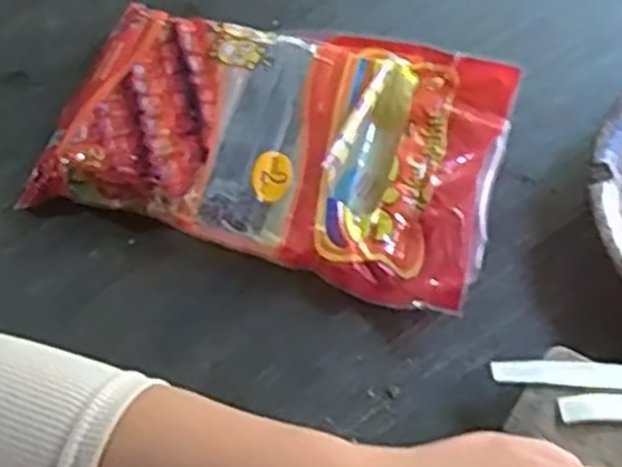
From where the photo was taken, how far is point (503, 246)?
42.6 cm

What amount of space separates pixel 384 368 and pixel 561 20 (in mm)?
241

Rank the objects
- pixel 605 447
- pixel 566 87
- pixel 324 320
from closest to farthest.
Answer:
pixel 605 447 < pixel 324 320 < pixel 566 87

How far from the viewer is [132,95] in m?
0.446

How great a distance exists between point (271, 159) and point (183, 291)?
0.266 ft

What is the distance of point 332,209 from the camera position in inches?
16.46

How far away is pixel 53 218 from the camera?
0.444 metres

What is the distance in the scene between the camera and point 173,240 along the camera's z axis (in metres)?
0.438

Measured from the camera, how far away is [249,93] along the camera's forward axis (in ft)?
1.480

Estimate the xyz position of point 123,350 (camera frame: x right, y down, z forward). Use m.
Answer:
(-0.093, 0.057, 0.416)

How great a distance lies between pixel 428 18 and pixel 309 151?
0.136m

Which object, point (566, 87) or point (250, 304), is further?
point (566, 87)

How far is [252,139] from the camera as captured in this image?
0.443 m

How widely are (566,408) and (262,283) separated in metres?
0.153

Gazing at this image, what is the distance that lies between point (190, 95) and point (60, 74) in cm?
10.6

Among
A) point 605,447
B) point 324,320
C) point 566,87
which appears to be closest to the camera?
point 605,447

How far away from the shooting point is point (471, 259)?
404 mm

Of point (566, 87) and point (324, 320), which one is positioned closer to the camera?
point (324, 320)

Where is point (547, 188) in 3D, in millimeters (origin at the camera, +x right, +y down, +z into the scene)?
(124, -24, 440)

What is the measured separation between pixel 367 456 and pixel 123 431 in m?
0.092

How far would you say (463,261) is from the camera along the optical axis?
1.322ft

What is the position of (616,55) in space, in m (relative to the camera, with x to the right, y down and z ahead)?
(0.177, -0.103, 0.479)

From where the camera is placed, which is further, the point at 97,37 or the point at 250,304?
the point at 97,37
